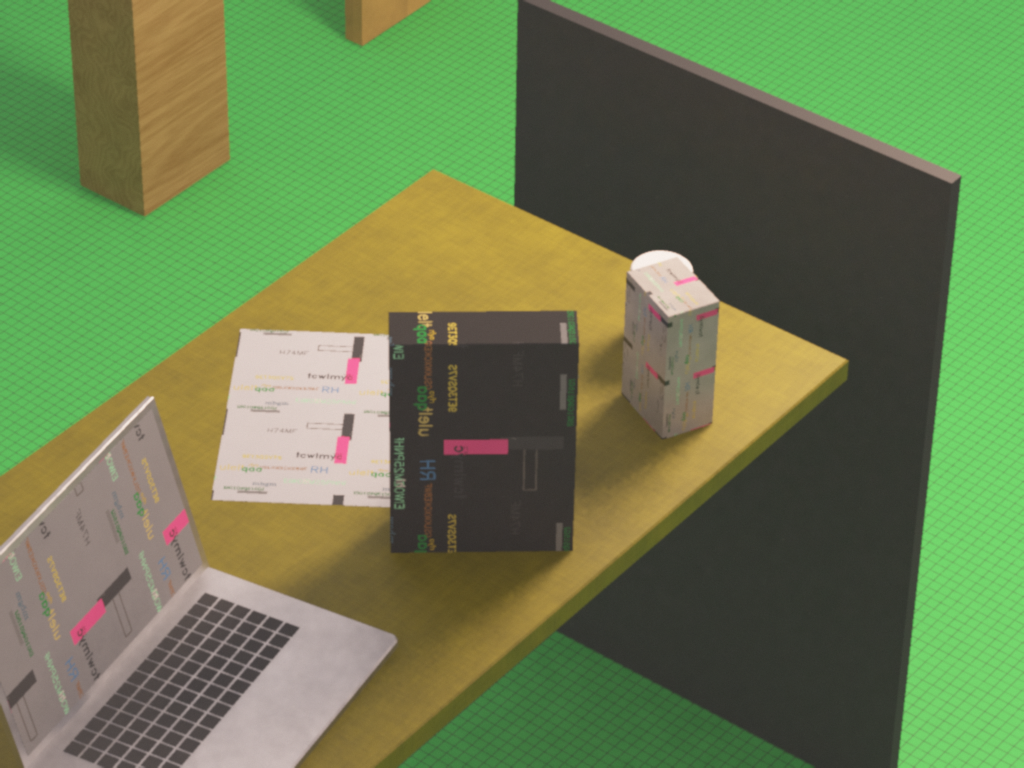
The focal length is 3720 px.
1. Distance of the box at (482, 430) relative to the spot at pixel (512, 688)? I need it in feet.
Approximately 3.9 feet
2. Pick the farther one: the box at (482, 430) or the spot at pixel (412, 759).
The spot at pixel (412, 759)
3. Would the spot at pixel (637, 330) be more than 8 feet from the camera in this shot?
Yes
4. I want to know how far the spot at pixel (961, 765) is from the camera. I need it in feet.
Approximately 15.7 feet
5. Roughly how far is the laptop at (159, 632) from the spot at pixel (961, 765) in the actual scene? I need it in feet.
Approximately 4.7 feet
6. how far between the spot at pixel (257, 349) and the spot at pixel (412, 759)
I need it in feet.
Approximately 2.8 feet
7. What's the depth to the laptop at (159, 632)? I need it in feet.
Approximately 12.2 feet
